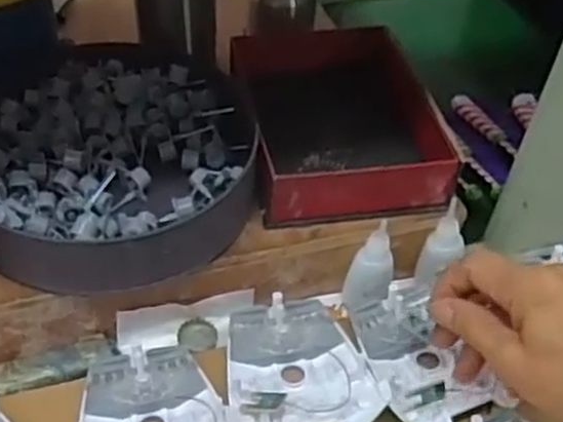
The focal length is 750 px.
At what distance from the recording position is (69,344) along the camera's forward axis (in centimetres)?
49.7

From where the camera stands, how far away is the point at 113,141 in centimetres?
54.4

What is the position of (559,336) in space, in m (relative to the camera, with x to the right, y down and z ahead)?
(0.143, 0.065, 0.393)

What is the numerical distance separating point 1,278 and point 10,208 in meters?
0.048

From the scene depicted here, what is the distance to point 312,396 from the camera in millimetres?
480

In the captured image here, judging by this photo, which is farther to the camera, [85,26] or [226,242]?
[85,26]

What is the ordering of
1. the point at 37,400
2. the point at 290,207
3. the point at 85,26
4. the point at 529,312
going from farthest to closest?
the point at 85,26 > the point at 290,207 > the point at 37,400 > the point at 529,312

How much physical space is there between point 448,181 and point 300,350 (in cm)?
15.4

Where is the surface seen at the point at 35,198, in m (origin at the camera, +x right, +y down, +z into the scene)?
(-0.164, -0.008, 0.489)

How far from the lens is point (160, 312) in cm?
51.3

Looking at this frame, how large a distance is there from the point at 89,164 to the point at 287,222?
0.144 metres

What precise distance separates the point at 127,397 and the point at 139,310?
0.215ft

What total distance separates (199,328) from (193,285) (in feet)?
0.120

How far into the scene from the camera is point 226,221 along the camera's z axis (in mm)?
494

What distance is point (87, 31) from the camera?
68.9 cm

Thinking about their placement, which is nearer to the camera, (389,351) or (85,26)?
(389,351)

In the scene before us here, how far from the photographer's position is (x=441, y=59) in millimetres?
941

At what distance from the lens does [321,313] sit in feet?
1.707

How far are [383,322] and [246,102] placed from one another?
0.612 ft

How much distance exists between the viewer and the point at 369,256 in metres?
0.526

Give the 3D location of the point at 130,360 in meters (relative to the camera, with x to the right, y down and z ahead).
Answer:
(-0.100, 0.100, 0.485)

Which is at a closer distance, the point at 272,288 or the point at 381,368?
the point at 381,368

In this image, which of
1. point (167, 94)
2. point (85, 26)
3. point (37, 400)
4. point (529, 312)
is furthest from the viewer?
point (85, 26)
